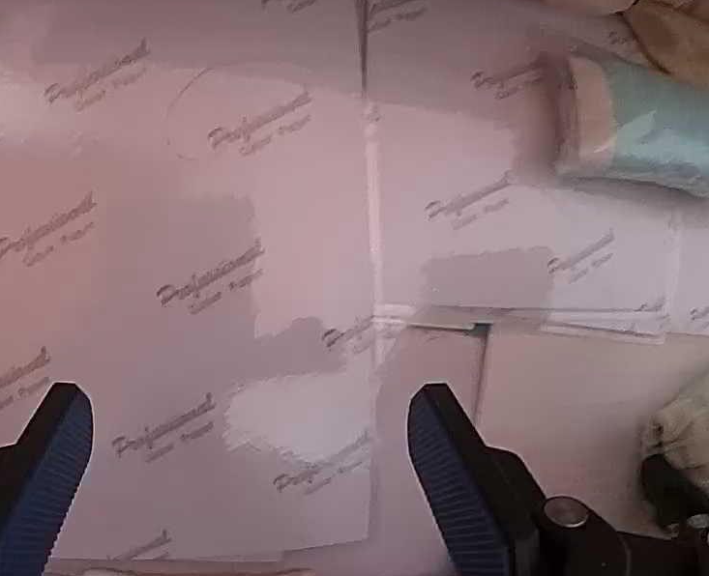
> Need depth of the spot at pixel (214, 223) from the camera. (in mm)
195 mm or so.
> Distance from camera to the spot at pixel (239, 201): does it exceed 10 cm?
yep
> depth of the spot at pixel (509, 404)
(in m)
Roughly 0.224 m from the viewpoint.
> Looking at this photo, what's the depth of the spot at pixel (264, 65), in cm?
About 19.6 cm from the camera.
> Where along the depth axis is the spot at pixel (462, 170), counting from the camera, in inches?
It's roughly 8.4 in from the lens.
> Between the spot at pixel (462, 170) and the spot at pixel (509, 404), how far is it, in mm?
Looks like 90 mm.
